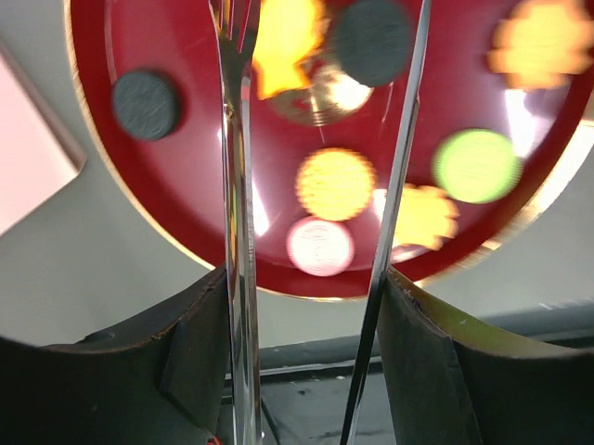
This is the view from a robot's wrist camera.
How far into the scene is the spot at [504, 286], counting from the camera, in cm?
around 25.1 centimeters
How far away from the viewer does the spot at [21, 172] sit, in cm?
around 27.6 centimeters
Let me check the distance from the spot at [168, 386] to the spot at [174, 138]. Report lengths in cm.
around 21.2 centimeters
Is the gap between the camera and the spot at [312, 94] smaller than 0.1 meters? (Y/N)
N
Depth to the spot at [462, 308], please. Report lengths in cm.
around 26.4 centimeters
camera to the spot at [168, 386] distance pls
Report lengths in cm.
around 7.6 centimeters
